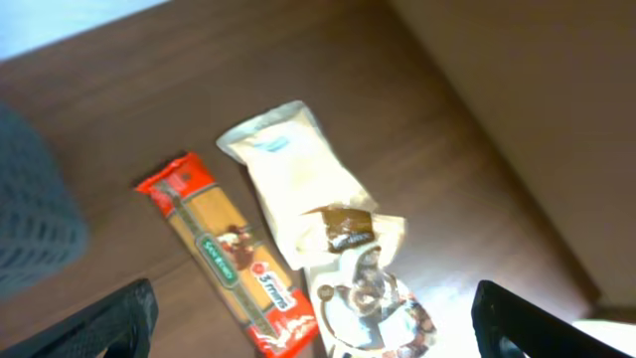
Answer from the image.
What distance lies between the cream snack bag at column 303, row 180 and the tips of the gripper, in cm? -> Approximately 38.6 centimetres.
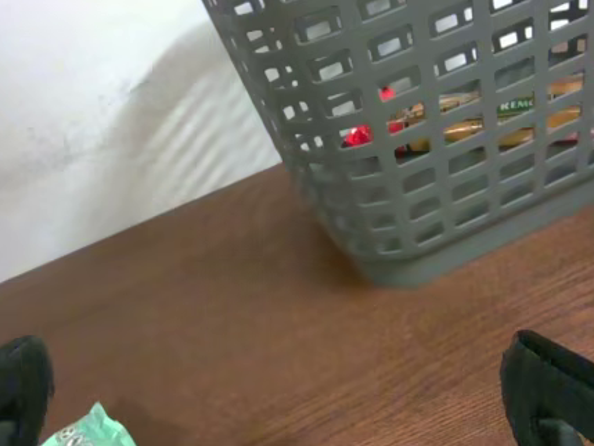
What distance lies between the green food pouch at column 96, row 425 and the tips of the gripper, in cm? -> Approximately 28.0 centimetres.
